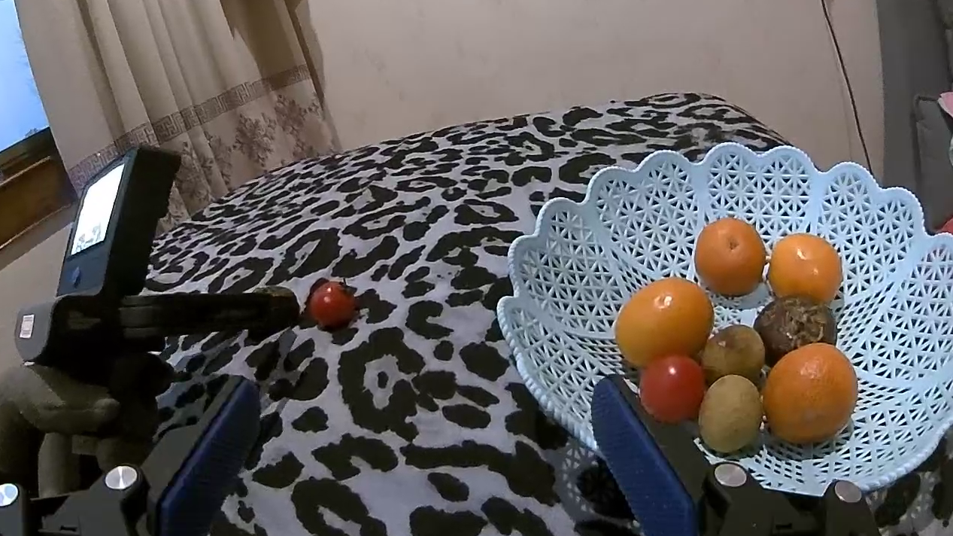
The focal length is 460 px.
### If the robot grabbed the dark wrinkled fruit seen at x=792, y=322 when it meant to grab the smaller red tomato seen at x=332, y=305, did it err to the right or left?
1) left
2) right
2

### The gripper is over the dark wrinkled fruit seen at x=792, y=322 and must go to the smaller red tomato seen at x=332, y=305. Which way across the image should it move, left or right?
1) left
2) right
1

